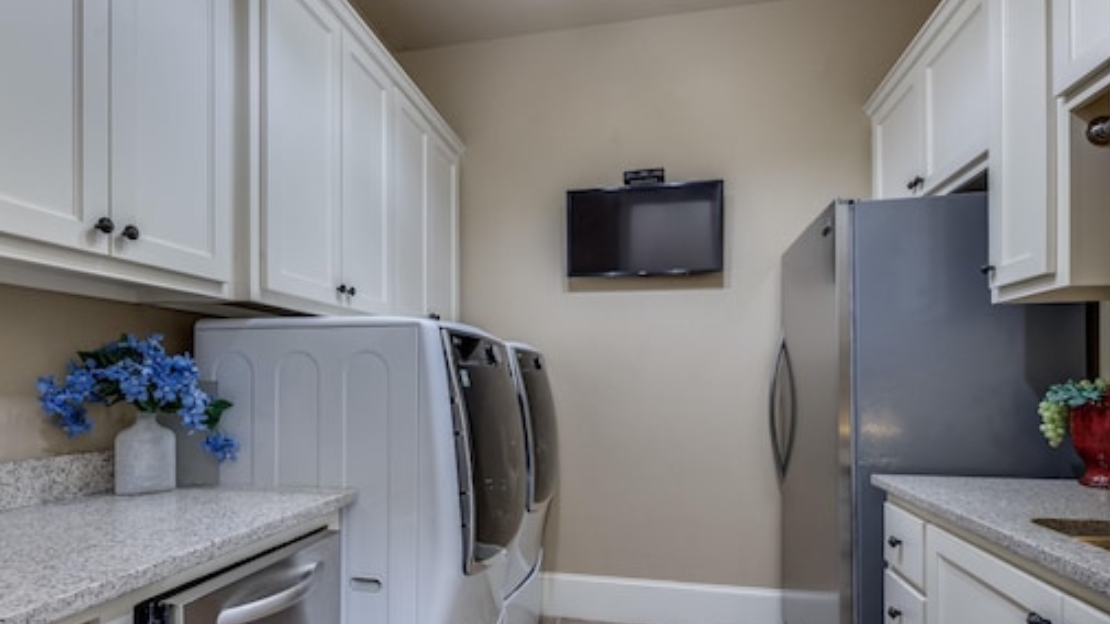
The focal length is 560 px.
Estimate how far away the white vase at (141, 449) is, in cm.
145.1
